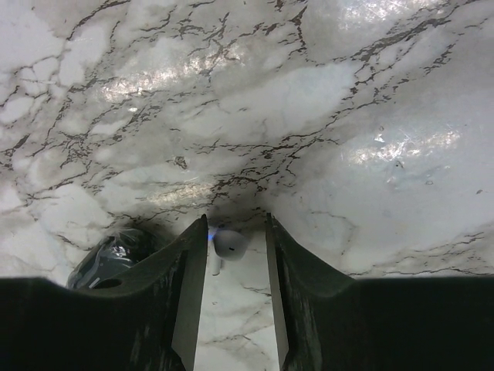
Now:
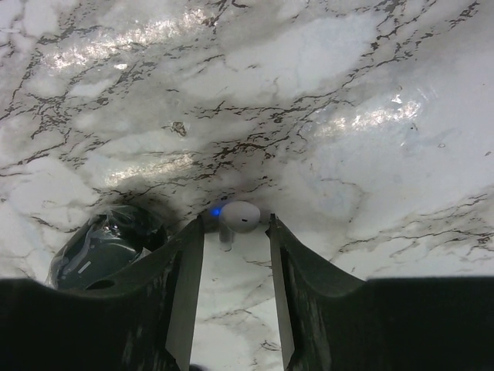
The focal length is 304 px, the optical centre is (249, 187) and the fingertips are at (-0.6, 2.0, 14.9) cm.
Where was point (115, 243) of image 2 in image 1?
[120, 262]
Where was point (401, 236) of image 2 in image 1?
[396, 272]
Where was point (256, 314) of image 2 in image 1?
[255, 341]
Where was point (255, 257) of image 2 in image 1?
[252, 284]
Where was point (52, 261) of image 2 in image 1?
[70, 276]
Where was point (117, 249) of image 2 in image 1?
[122, 268]
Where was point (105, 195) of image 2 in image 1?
[118, 218]
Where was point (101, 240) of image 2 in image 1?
[108, 259]
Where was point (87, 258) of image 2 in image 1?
[97, 274]
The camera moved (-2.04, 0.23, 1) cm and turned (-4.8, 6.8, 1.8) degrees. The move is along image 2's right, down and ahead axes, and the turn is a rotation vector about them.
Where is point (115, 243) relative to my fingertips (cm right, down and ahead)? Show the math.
In image 1: (120, 262)
Lens distortion: small
Without the rotation = (120, 262) rotated by (4.8, -6.8, -1.8) degrees = (80, 244)
Disparity in x = 80 - 115 = -35 px
Pixels from centre = 80 - 249 = -169 px
Depth = (focal length * move right - pixels from centre * move ahead) / disparity = (304 * (-2.04) - (-169) * 1) / (-35) = (-620.16 - (-169)) / (-35) = -451.16 / (-35) = 12.9 cm
Right of the camera = (x - centre x) * depth / focal length = (115 - 249) * 12.9 / 304 = -5.7 cm
Down from the camera = (y - centre y) * depth / focal length = (243 - 187) * 12.9 / 304 = 2.4 cm
Offset = (right, down, depth) - fingertips = (-5.7, 2.4, 12.9) - (-0.6, 2.0, 14.9) = (-5.1, 0.4, -2.0) cm
Between the fingers? no
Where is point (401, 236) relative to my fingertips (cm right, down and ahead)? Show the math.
In image 1: (396, 272)
Lens distortion: small
Without the rotation = (396, 272) rotated by (4.8, -6.8, -1.8) degrees = (353, 238)
Disparity in x = 353 - 401 = -48 px
Pixels from centre = 353 - 249 = 104 px
Depth = (focal length * move right - pixels from centre * move ahead) / disparity = (304 * (-2.04) - 104 * 1) / (-48) = (-620.16 - 104) / (-48) = -724.16 / (-48) = 15.1 cm
Right of the camera: about 7.7 cm
Down from the camera: about 2.5 cm
Offset = (right, down, depth) - fingertips = (7.7, 2.5, 15.1) - (-0.6, 2.0, 14.9) = (8.3, 0.5, 0.2) cm
Between the fingers? no
